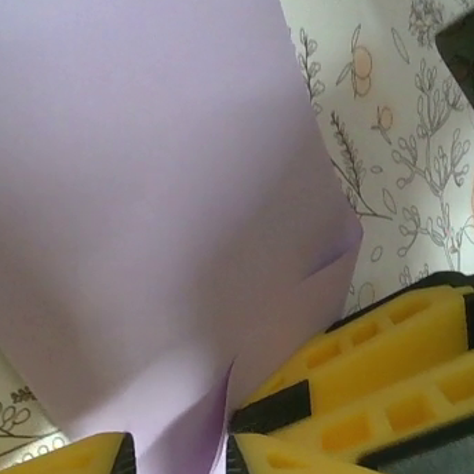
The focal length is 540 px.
(1) does the gripper need to shift right to line up with the paper at (86, 164)
Solution: No
(2) What's the image-vertical offset of the paper at (86, 164) from the gripper's line in the wrist camera? A rough figure will do.
Solution: Up by 4 centimeters
(3) Would the gripper still be short of the paper at (86, 164) after advancing 5.4 centimeters in the direction it points?
Solution: No
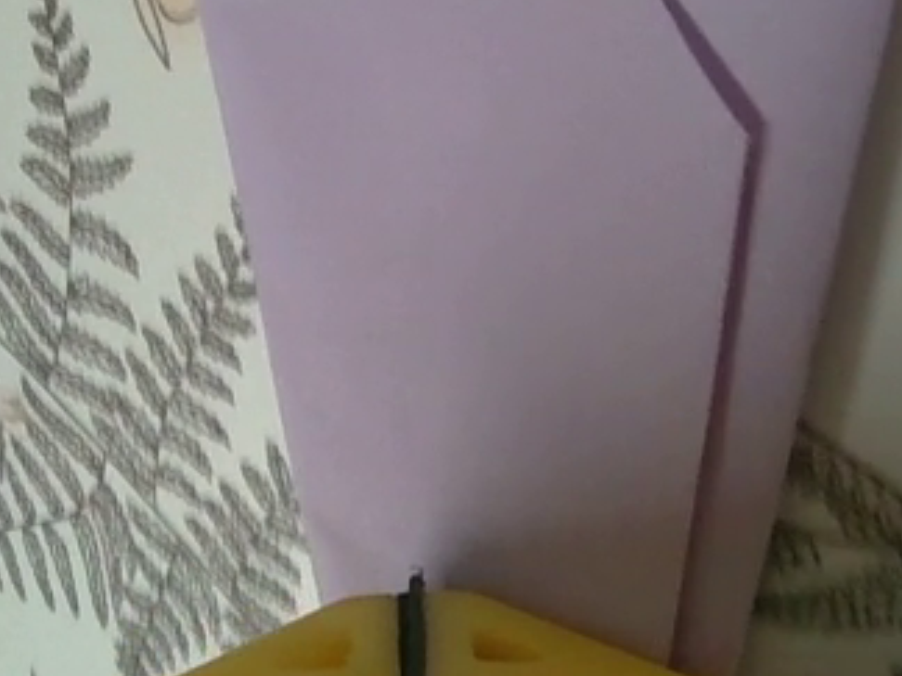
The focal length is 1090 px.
(4) What's the image-vertical offset of the sheet at (502, 123) from the gripper's line in the wrist camera? A rough figure will do.
Solution: Up by 4 centimeters
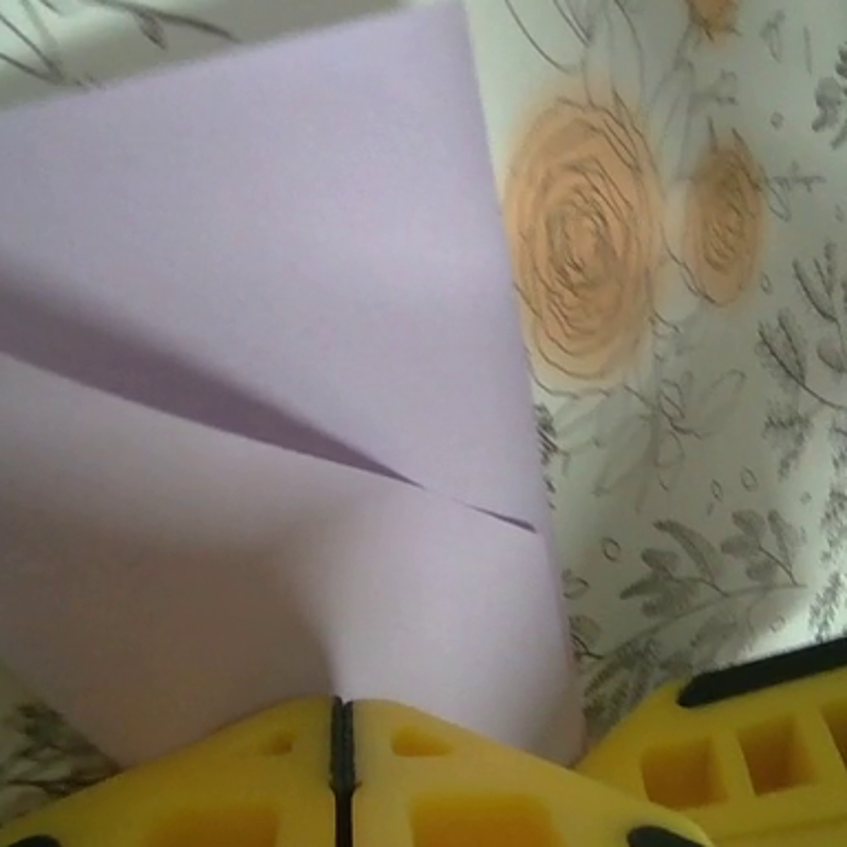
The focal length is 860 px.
(5) What's the image-vertical offset of the paper at (186, 402) from the gripper's line in the wrist camera? A rough figure will do.
Solution: Up by 4 centimeters
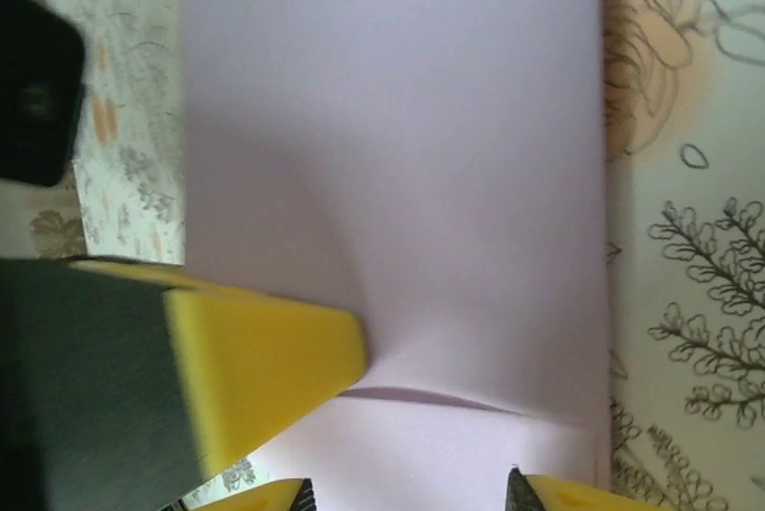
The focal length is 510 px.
(6) What's the image-vertical offset of the lilac sheet at (417, 188) from the gripper's line in the wrist camera? A rough figure will do.
Solution: Up by 5 centimeters
